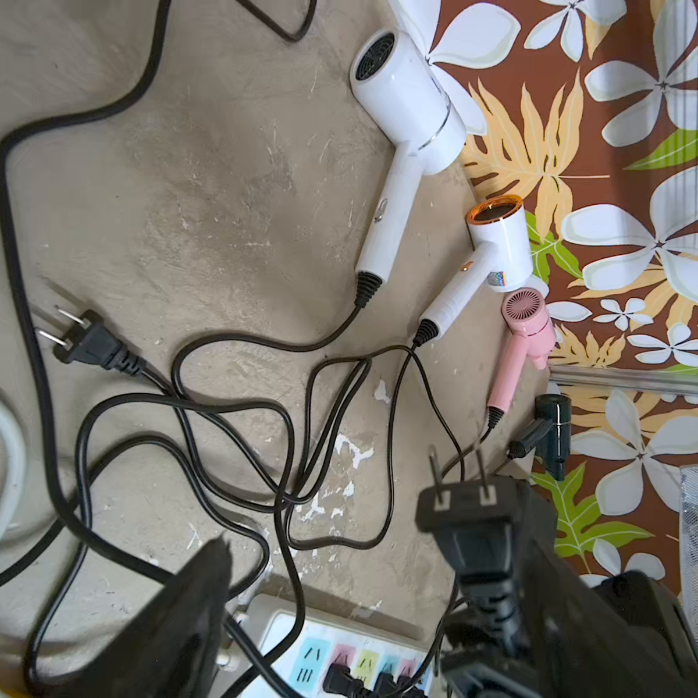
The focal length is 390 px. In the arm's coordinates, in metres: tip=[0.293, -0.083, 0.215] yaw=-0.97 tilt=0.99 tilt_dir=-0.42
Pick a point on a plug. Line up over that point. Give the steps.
Plug: at (88, 342)
Spot straight below the gripper: (94, 436)
Offset right in the picture ≈ -0.006 m
Offset up in the picture ≈ 0.049 m
Picture right, in the arm's axes = (cos(yaw), sin(yaw)) = (cos(-0.97), sin(-0.97)) = (0.565, -0.825)
Picture up, in the arm's axes = (-sin(yaw), cos(yaw)) = (0.825, 0.565)
Move = offset right · picture right + offset up · picture up = -0.006 · (0.565, -0.825) + 0.049 · (0.825, 0.565) = (0.037, 0.033) m
New position = tip + move = (0.293, -0.083) + (0.037, 0.033) = (0.330, -0.050) m
Distance to move = √(0.037² + 0.033²) = 0.050 m
Lined up to begin with (within 0.02 m)? 0.050 ≥ 0.02, so no
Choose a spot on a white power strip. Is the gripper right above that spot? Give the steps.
White power strip: at (375, 652)
Spot straight below the gripper: (94, 436)
Offset right in the picture ≈ 0.218 m
Offset up in the picture ≈ -0.236 m
Picture right, in the arm's axes = (cos(yaw), sin(yaw)) = (cos(-0.97), sin(-0.97)) = (0.565, -0.825)
Picture up, in the arm's axes = (-sin(yaw), cos(yaw)) = (0.825, 0.565)
Move = offset right · picture right + offset up · picture up = 0.218 · (0.565, -0.825) + (-0.236) · (0.825, 0.565) = (-0.072, -0.313) m
New position = tip + move = (0.293, -0.083) + (-0.072, -0.313) = (0.221, -0.396) m
Distance to move = √((-0.072)² + (-0.313)²) = 0.321 m
Lined up (within 0.02 m)? 0.321 ≥ 0.02, so no
